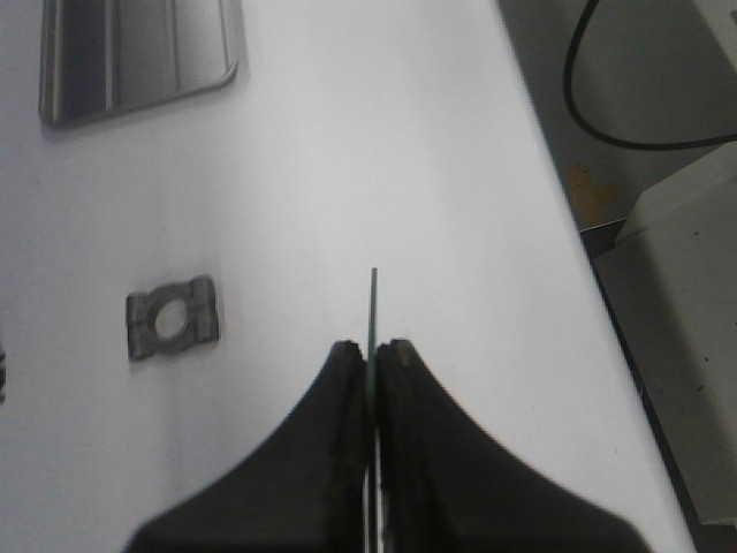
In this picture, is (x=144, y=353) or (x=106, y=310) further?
(x=106, y=310)

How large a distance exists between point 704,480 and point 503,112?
0.612 m

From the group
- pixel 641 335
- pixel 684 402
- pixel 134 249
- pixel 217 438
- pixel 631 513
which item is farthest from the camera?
pixel 641 335

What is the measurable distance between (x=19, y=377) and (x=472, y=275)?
283 mm

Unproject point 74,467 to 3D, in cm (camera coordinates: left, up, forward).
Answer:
(16.9, -12.4, 32.6)

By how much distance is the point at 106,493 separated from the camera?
318 mm

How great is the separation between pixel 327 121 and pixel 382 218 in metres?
0.081

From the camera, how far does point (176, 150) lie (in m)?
0.387

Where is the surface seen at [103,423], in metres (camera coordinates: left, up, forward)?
(0.155, -0.100, 0.332)

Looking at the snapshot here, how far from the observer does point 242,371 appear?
329 millimetres

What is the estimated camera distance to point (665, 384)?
747 millimetres

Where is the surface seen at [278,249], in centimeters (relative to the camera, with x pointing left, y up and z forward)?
(5.7, 0.1, 35.1)

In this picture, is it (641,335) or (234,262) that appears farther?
(641,335)

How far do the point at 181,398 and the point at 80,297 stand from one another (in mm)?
98

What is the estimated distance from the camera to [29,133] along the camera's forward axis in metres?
0.412

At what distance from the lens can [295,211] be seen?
1.175 ft

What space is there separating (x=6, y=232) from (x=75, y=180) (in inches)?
2.24

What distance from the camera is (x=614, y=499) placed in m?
0.277

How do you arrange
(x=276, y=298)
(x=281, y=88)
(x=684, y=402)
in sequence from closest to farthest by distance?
1. (x=276, y=298)
2. (x=281, y=88)
3. (x=684, y=402)

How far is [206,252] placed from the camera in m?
0.358

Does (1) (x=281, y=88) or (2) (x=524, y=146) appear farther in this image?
(1) (x=281, y=88)

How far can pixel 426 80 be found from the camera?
1.232ft

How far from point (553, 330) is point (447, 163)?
11.9 cm
